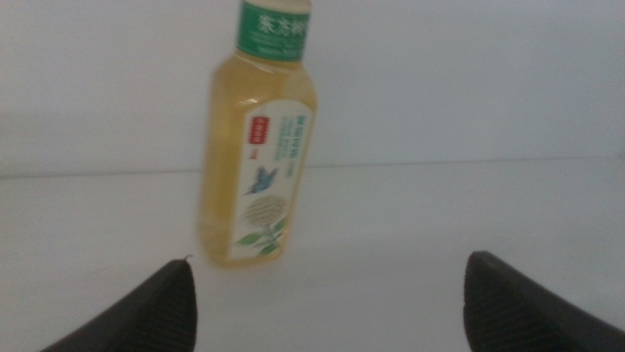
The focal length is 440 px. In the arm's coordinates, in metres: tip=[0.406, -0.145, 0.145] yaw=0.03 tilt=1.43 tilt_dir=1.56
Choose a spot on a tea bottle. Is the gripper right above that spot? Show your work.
Tea bottle: pixel (259, 146)
Where the gripper would land: below the picture
Offset right in the picture ≈ -0.028 m
Offset up in the picture ≈ 0.148 m
Picture right, in the arm's axes = (cos(yaw), sin(yaw)) = (cos(0.03), sin(0.03)) = (1.000, 0.030)
Picture up, in the arm's axes = (-sin(yaw), cos(yaw)) = (-0.030, 1.000)
Move = offset right * picture right + offset up * picture up = -0.028 * (1.000, 0.030) + 0.148 * (-0.030, 1.000) = (-0.032, 0.147) m
Target = tip + move = (0.406, -0.145) + (-0.032, 0.147) = (0.374, 0.002) m
Length of the move = sqrt((-0.032)^2 + 0.147^2) = 0.150 m
Lined up (within 0.02 m)? 0.150 >= 0.02, so no
